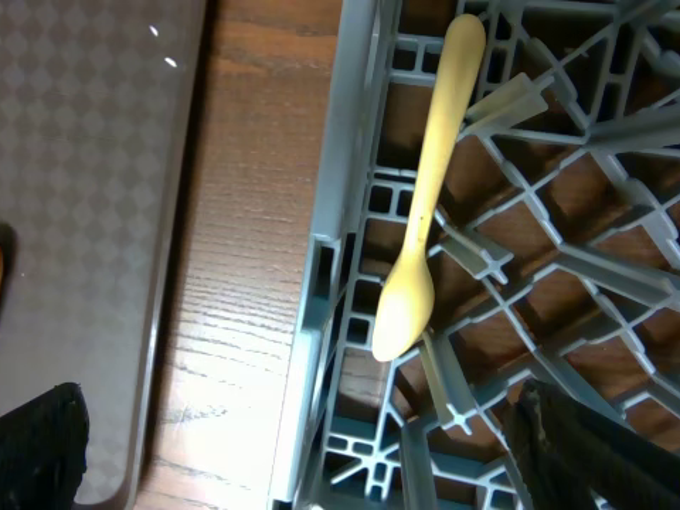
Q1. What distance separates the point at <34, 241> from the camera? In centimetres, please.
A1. About 25.6 centimetres.

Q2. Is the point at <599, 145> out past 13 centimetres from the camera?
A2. Yes.

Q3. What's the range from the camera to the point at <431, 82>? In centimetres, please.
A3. About 22.0 centimetres.

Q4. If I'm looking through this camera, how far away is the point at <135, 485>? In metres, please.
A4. About 0.275 metres.

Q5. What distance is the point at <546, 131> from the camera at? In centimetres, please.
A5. About 22.2 centimetres.

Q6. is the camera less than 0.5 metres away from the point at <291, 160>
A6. Yes.

